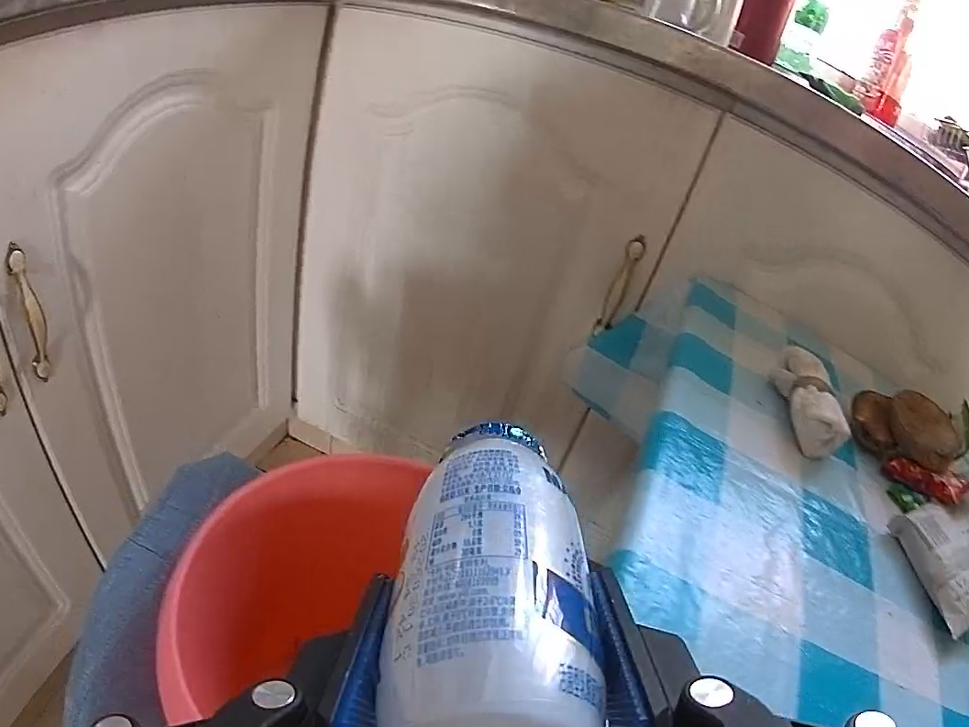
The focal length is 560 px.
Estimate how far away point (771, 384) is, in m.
0.387
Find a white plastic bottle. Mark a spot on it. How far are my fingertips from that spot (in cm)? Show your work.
Where the fingertips would meet: at (491, 592), depth ≈ 13.1 cm
White plastic bottle: at (489, 704), depth ≈ 7.5 cm
Forward = object depth - fingertip depth = 7.5 - 13.1 = -5.6 cm
Right of the fingertips ≈ 0.0 cm
Down from the fingertips ≈ 0.2 cm
Total distance = √(forward² + right² + down²) = √((-5.6)² + 0.0² + 0.2²) = 5.6 cm
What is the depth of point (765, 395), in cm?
36.9
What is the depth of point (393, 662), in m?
0.088
